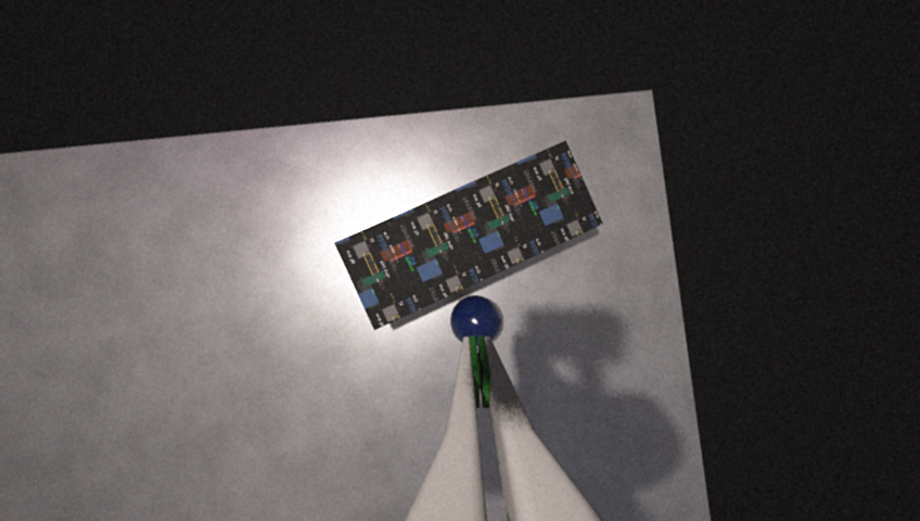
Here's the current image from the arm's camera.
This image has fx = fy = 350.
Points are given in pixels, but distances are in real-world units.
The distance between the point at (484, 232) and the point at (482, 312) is 85 mm.
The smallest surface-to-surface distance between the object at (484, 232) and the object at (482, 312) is 15 mm.
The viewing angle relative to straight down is 5°.
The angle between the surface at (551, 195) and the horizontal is 0°.
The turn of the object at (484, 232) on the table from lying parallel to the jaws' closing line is 24°.
